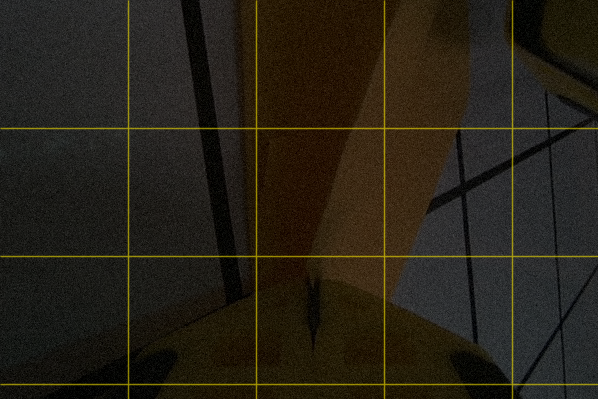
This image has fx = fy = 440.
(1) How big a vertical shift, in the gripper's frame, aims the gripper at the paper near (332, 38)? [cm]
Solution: up by 4.8
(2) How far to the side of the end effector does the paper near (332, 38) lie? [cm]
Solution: right by 0.4
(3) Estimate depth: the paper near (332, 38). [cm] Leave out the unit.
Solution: 10.2
